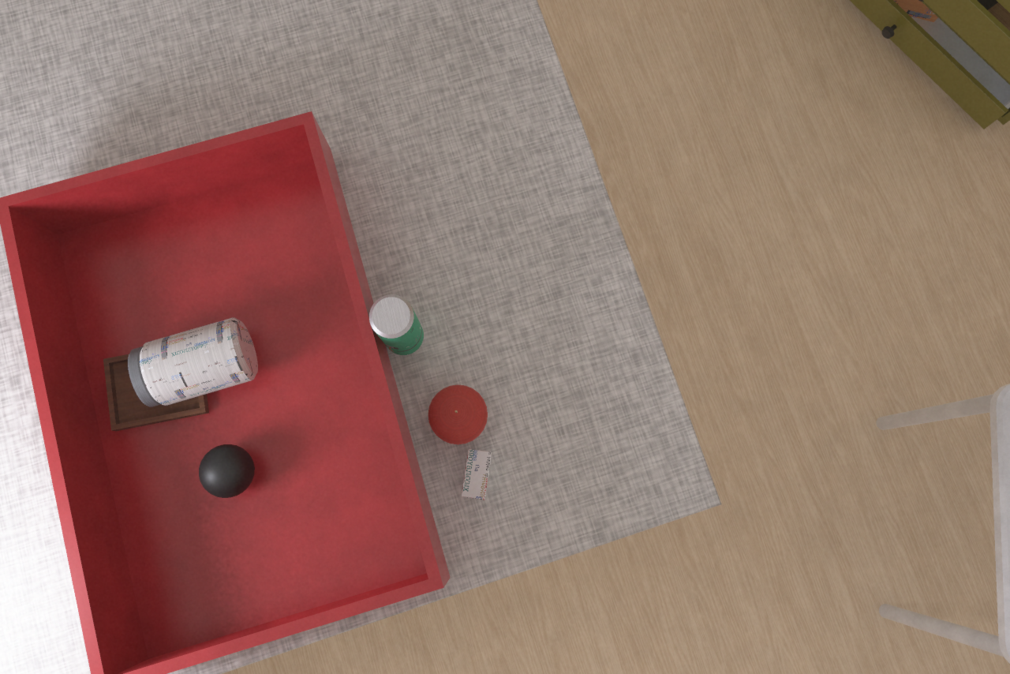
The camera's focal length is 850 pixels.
**Question:** If I'm looking through this camera, how far away is the ball at (226,470)?
a: 40.8 in b: 88.2 in c: 190.7 in
**Answer:** a

**Question:** Looking at this photo, is the box at (476,474) or the spot at (440,604) farther from where the picture was taken?
a: the spot at (440,604) b: the box at (476,474)
**Answer:** a

**Question:** Range to the jar at (192,363)?
a: 80.6 in b: 40.9 in
**Answer:** b

**Question:** Tell me how far into the scene the can at (396,324) sits, measured from the camera.
a: 59.0 in b: 39.4 in c: 26.3 in d: 17.5 in
**Answer:** b

**Question:** Tell me whether the spot at (341,575) is closer to the camera than the spot at (952,384).
a: Yes b: No
**Answer:** a

**Question:** Guess how far the spot at (624,615) is from the lens.
a: 145.9 in b: 67.8 in
**Answer:** b

**Question:** depth of the spot at (354,417)
a: 43.8 in b: 94.3 in
**Answer:** a

